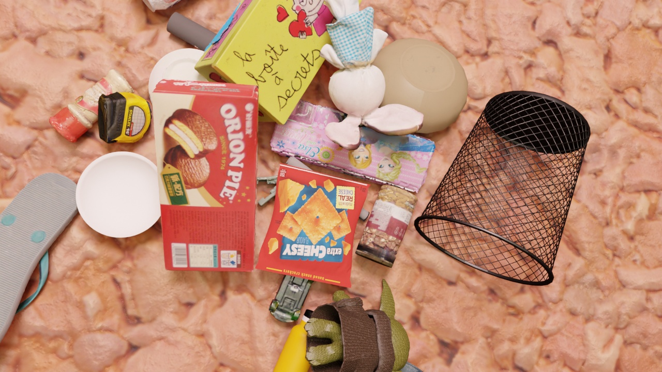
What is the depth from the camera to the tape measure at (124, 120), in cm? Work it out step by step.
Edge pixels: (97, 116), (151, 116)
Physical size across the view ~ 7.1 cm
Size in pixels = 151 - 97 = 54 px
Focal length ~ 470 px
Depth = focal length * physical size / size in pixels = 470 * 7.1 / 54 = 61.8 cm
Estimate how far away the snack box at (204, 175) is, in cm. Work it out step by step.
Edge pixels: (204, 81), (199, 270)
Physical size across the view ~ 23.1 cm
Size in pixels = sqrt((204 - 199)**2 + (270 - 81)**2) = 189 px
Depth = focal length * physical size / size in pixels = 470 * 23.1 / 189 = 57.4 cm
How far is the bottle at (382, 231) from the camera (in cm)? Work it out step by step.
Edge pixels: (400, 188), (372, 260)
Physical size across the view ~ 11.0 cm
Size in pixels = sqrt((400 - 372)**2 + (260 - 188)**2) = 77 px
Depth = focal length * physical size / size in pixels = 470 * 11.0 / 77 = 67.1 cm
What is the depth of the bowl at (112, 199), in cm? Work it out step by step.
Edge pixels: (118, 151), (118, 238)
Physical size across the view ~ 11.4 cm
Size in pixels = 238 - 151 = 87 px
Depth = focal length * physical size / size in pixels = 470 * 11.4 / 87 = 61.6 cm
